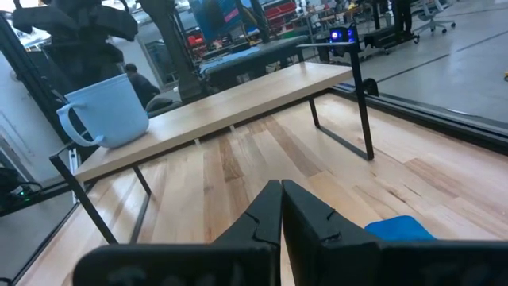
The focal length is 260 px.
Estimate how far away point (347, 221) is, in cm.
7.0
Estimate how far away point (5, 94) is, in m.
2.36
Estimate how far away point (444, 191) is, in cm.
30.3
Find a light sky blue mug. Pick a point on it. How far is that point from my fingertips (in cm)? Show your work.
Where the fingertips would meet: at (280, 188), depth: about 10.9 cm
Light sky blue mug: at (105, 103), depth: about 33.9 cm
Ahead = object depth - fingertip depth = 33.9 - 10.9 = 23.0 cm
Right of the fingertips: about -20.9 cm
Down from the fingertips: about -7.2 cm
Straight-line distance = sqrt(ahead^2 + right^2 + down^2) = sqrt(23.0^2 + (-20.9)^2 + (-7.2)^2) = 31.9 cm
